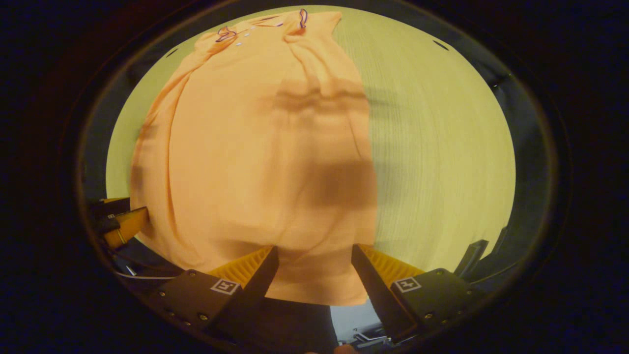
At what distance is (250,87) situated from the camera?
0.123m

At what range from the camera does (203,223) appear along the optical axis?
0.126 m

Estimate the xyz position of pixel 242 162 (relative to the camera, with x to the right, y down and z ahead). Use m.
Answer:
(-0.063, -0.018, 0.125)

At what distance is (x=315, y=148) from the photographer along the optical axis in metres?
0.126

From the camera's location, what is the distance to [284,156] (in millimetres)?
125

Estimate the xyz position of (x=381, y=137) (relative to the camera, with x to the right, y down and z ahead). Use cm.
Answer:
(6.0, -4.5, 12.9)

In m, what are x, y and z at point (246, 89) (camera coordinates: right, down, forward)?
(-0.070, -0.106, 0.123)

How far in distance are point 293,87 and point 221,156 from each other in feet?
0.325

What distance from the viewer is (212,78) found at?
12.2cm

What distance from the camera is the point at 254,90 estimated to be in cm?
12.3

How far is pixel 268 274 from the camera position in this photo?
0.105 metres

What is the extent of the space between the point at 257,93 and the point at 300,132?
0.067 metres

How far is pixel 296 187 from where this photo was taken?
126mm

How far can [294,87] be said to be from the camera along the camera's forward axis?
123mm

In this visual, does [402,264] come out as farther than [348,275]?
No

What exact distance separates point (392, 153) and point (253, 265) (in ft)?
0.523

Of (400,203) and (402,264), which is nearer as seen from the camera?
(402,264)

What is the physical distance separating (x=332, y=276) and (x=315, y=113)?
0.178 metres

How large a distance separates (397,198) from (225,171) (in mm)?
159

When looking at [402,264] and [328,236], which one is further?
[328,236]

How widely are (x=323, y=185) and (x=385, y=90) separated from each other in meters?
0.132
